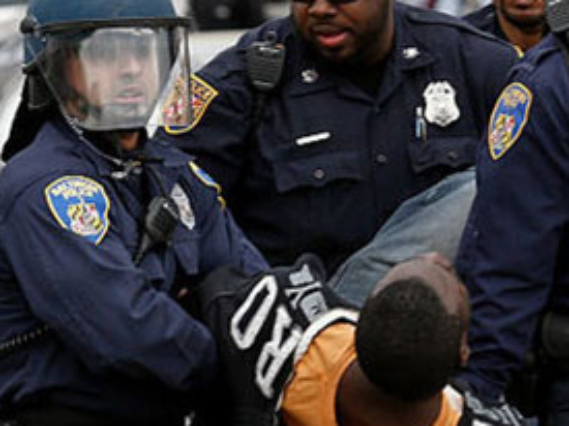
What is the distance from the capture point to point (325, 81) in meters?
10.9

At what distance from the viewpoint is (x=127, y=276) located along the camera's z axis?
8.69 m

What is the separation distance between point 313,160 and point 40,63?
1781mm

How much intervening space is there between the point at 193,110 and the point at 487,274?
4.24 feet

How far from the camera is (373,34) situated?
1077cm

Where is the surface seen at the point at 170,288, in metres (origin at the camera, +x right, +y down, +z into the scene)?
(-0.18, 0.12, 9.05)

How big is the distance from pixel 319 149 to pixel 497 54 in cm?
52

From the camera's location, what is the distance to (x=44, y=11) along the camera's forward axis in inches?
356

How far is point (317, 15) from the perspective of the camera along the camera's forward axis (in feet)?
35.1

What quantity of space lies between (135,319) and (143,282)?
130mm

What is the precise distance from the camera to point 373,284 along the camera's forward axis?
32.2 ft

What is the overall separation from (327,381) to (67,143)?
63 centimetres

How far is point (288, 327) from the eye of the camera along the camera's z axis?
8728mm

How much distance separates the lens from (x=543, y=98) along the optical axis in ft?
30.8

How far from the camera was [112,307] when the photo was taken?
8.64 metres

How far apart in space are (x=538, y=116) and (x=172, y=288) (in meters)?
0.73

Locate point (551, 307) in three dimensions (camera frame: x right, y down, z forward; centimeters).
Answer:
(45, 16, 954)

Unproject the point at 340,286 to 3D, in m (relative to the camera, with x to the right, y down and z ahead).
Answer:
(0.10, 0.13, 9.85)
